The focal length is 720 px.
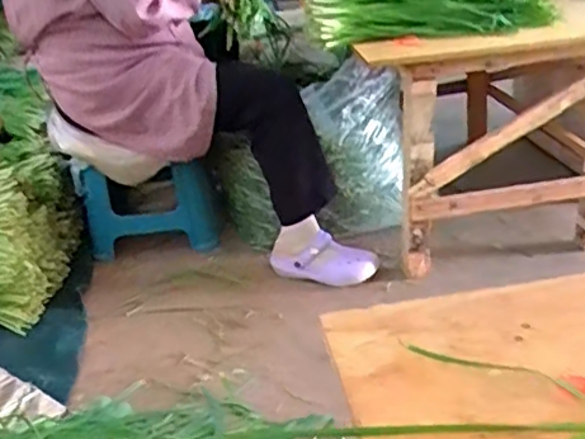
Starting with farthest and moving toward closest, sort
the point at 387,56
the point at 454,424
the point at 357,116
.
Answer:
the point at 357,116
the point at 387,56
the point at 454,424

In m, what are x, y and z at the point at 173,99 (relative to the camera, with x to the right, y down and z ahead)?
(-0.227, -0.228, 1.371)

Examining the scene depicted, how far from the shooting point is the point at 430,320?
512 mm

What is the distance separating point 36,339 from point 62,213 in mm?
299

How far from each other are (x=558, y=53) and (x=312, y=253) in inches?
23.90

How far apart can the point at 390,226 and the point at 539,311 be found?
1132 mm

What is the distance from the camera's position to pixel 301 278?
59.33 inches

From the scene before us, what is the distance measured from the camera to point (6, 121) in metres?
1.36

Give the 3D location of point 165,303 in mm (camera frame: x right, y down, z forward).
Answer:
(-257, 171, 1455)

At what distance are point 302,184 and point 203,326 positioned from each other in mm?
351

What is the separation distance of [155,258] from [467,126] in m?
1.03

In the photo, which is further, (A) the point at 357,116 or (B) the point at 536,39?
(A) the point at 357,116

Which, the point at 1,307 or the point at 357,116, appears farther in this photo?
the point at 357,116

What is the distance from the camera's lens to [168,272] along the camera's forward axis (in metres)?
1.58

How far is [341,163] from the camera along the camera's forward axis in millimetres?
1510

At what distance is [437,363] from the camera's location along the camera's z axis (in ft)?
1.57

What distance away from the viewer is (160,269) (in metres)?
1.59

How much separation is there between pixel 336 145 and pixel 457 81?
0.77m

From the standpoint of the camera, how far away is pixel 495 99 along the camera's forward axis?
6.803 feet

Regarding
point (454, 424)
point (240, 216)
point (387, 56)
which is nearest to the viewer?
point (454, 424)

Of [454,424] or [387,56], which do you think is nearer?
[454,424]

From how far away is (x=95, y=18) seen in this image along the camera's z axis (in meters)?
1.19

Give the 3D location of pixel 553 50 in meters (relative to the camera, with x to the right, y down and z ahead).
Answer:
(0.485, -0.315, 1.333)
